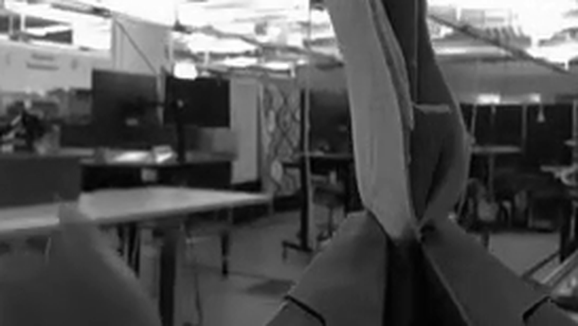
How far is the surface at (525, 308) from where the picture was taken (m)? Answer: 0.07 m.
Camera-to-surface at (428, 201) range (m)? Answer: 0.10 m.
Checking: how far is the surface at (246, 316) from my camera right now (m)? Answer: 4.14 m.
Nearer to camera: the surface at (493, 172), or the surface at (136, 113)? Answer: The surface at (136, 113).
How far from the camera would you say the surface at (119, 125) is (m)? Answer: 4.06 m.
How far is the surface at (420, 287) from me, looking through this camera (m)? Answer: 0.09 m.
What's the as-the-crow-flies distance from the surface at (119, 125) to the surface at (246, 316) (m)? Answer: 1.35 m.
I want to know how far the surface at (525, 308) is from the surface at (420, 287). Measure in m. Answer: 0.02 m.
